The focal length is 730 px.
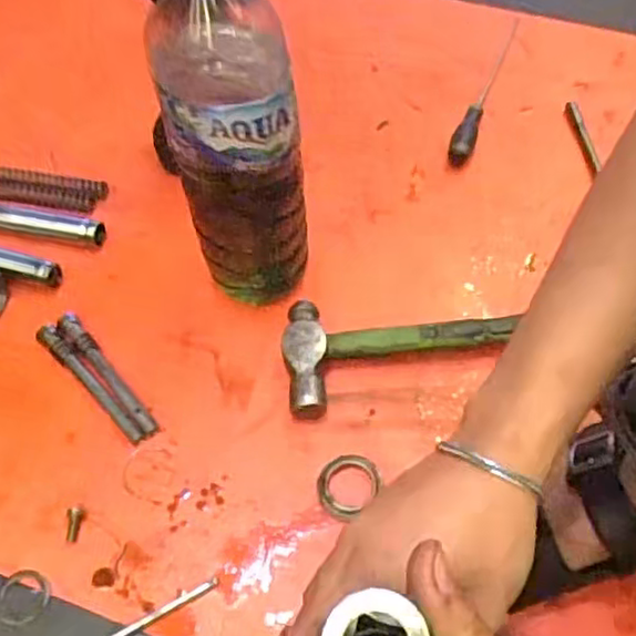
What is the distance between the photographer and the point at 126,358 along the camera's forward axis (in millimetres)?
636

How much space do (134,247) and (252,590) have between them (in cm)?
33.7

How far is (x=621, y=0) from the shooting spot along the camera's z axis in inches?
37.64

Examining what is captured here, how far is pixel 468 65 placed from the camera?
82.6 centimetres

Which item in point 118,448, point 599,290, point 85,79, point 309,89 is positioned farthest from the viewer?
point 85,79

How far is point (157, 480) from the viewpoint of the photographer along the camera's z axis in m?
0.574

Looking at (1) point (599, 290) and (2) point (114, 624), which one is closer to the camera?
(1) point (599, 290)

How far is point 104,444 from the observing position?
0.588 m

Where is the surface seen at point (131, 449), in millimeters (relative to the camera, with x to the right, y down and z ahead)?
(-147, 104, 585)

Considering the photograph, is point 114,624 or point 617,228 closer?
point 617,228

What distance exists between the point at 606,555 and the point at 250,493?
258 mm

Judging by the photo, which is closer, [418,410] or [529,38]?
[418,410]

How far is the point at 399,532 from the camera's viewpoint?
0.321 m

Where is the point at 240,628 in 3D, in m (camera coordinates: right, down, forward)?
(-0.053, 0.216, 0.513)

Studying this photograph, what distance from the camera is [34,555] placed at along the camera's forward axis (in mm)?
550

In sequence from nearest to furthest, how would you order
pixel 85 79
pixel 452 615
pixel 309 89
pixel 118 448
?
pixel 452 615 < pixel 118 448 < pixel 309 89 < pixel 85 79

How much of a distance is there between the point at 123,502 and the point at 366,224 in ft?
1.077

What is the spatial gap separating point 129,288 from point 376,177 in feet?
0.859

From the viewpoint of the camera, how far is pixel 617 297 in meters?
0.329

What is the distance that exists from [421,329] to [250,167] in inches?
7.85

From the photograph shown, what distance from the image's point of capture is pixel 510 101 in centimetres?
79.6

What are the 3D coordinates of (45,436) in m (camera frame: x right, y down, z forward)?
(-0.220, 0.095, 0.599)

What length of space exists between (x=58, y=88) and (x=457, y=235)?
516 mm
